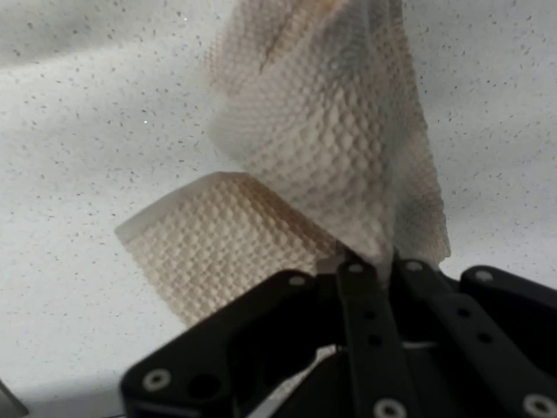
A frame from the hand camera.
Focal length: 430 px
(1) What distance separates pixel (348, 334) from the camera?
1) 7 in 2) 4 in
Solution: 2)
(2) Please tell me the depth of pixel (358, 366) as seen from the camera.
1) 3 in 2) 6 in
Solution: 1)
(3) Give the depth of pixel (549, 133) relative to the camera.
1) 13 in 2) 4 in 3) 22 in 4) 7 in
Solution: 1)
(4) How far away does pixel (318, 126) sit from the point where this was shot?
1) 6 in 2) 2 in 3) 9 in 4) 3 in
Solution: 1)
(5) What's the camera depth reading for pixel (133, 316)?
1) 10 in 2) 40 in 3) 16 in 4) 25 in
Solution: 3)
